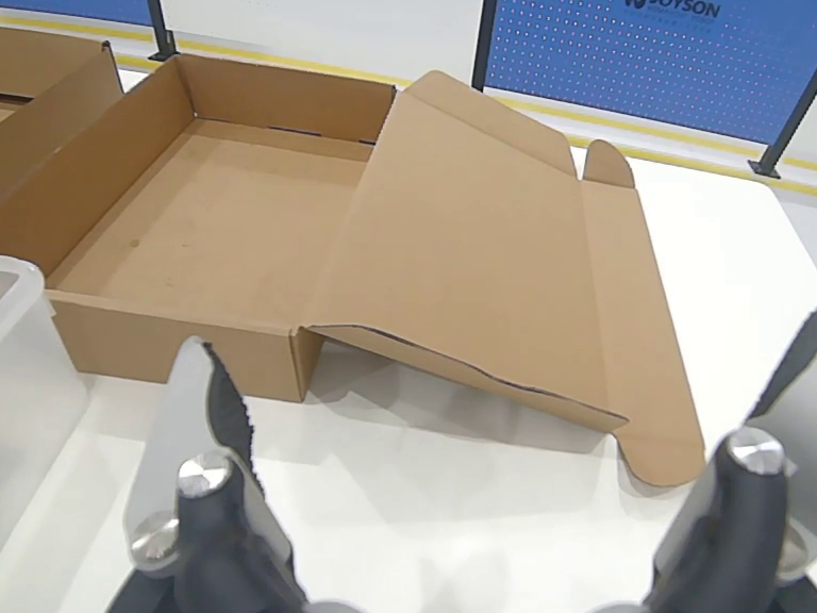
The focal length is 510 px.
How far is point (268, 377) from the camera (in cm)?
29.6
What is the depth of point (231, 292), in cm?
36.5
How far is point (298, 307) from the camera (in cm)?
36.4
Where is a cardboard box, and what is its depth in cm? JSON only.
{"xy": [233, 205], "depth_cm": 42.8}
